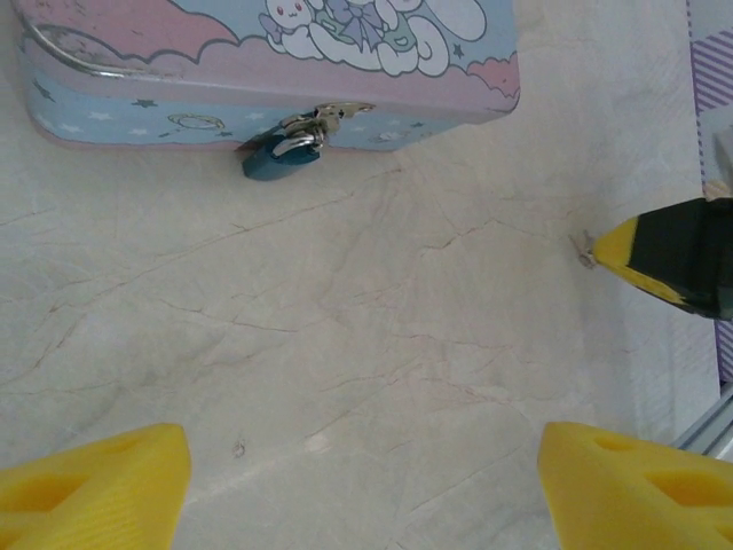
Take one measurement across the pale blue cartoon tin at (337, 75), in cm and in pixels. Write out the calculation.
True size: about 17.3 cm
Edges: (24, 75), (519, 75)
Apparent size = 519 - 24 = 495 px
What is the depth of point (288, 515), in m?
0.20
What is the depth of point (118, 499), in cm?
6.8
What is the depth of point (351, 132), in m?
0.19
